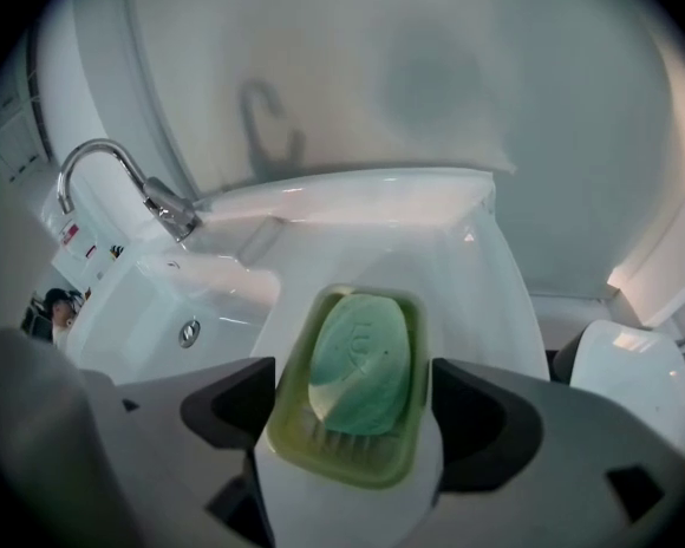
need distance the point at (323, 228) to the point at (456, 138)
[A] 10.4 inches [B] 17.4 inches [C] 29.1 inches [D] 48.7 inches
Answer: [A]
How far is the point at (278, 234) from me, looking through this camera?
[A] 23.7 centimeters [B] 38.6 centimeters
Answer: [A]
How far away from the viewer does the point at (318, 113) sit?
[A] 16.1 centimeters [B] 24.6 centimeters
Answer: [B]
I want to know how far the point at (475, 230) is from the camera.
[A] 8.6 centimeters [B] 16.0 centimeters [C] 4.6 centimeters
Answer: [B]
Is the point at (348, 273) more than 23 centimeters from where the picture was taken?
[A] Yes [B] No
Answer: [B]
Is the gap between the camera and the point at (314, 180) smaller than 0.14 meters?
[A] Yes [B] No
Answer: [B]
